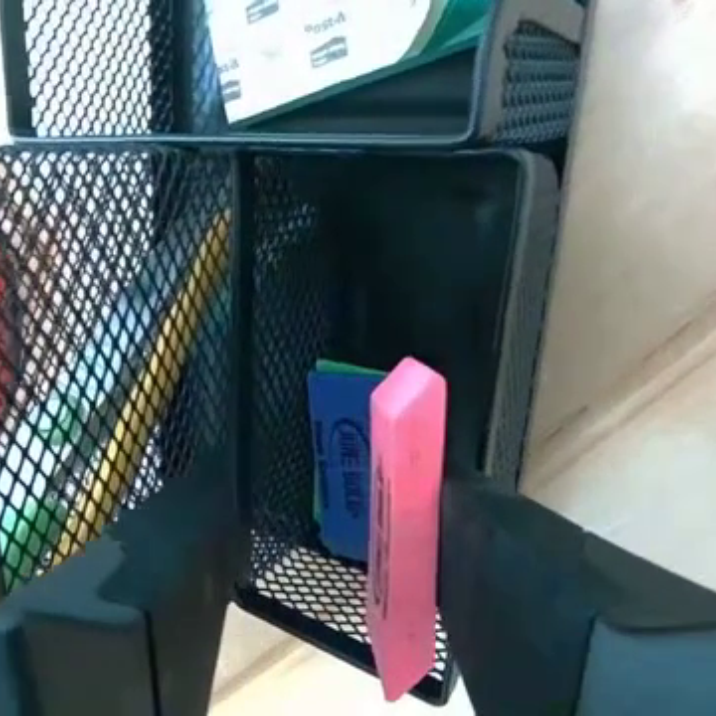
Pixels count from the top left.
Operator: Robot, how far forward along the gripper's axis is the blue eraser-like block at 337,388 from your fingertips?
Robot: That'd be 4.5 centimeters.
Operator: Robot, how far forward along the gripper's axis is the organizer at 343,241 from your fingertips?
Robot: That'd be 6.0 centimeters.
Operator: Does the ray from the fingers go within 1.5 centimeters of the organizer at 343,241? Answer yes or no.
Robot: no
